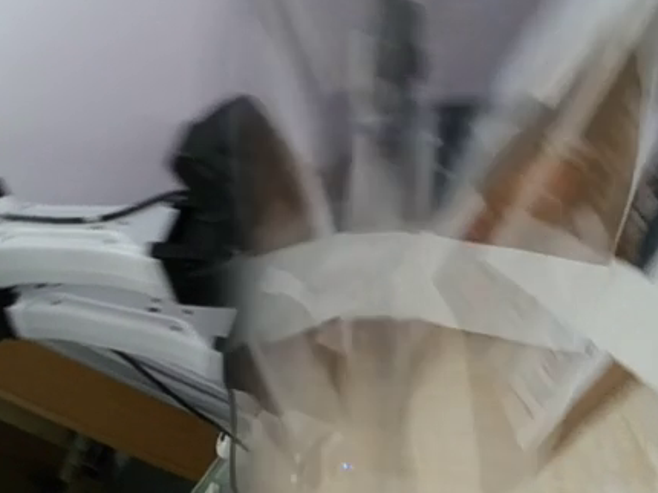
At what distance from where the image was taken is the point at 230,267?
53.5 centimetres

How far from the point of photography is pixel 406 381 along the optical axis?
663mm

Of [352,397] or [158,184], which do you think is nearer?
[352,397]

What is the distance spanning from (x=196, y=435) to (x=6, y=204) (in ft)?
4.723

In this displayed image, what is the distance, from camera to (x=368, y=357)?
0.683 m

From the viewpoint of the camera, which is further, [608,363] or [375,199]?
[375,199]

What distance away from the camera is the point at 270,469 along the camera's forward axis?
33.78 inches

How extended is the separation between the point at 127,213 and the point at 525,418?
323 mm

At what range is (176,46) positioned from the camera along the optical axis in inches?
29.90

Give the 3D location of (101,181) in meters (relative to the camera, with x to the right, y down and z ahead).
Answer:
(-0.253, -0.073, 0.851)

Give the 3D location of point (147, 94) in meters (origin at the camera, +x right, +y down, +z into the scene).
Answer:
(-0.187, -0.157, 0.790)

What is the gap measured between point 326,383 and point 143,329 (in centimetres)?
16.2

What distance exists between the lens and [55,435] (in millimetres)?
6457

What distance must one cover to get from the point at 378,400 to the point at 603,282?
26.9 cm

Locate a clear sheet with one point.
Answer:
(368, 398)

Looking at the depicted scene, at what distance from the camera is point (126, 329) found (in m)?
0.642

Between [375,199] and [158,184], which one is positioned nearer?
[375,199]

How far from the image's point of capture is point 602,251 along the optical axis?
0.489 meters
